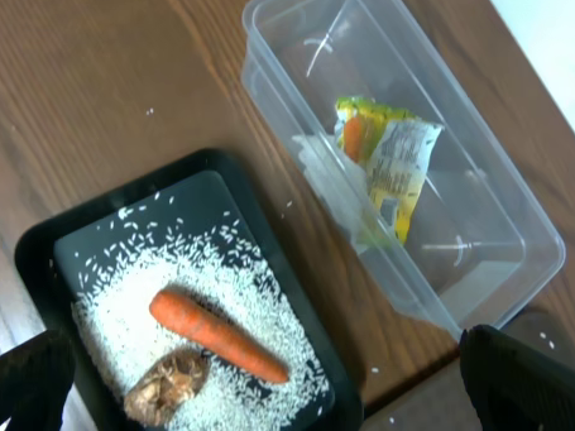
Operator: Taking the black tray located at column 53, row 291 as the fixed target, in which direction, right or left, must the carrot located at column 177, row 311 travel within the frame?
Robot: left
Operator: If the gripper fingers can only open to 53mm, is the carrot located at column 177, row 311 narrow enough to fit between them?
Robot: yep
